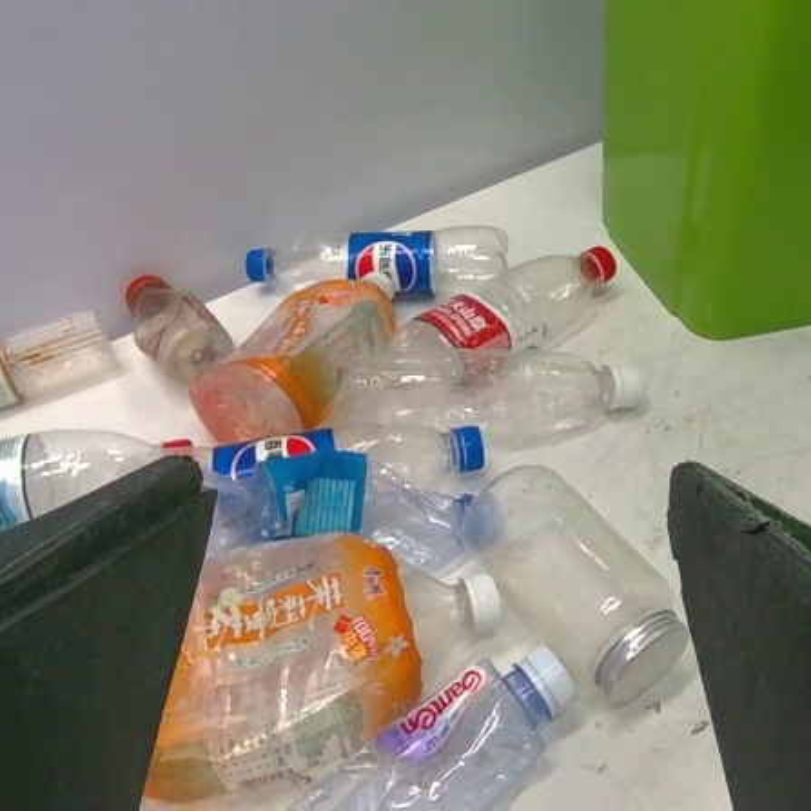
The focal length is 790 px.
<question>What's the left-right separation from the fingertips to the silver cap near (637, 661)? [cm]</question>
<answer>right by 9.2 centimetres</answer>
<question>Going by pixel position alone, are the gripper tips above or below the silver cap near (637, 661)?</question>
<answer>above</answer>
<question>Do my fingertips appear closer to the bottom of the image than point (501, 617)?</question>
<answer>no</answer>
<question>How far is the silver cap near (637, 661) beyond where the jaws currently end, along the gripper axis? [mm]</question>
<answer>58 millimetres</answer>
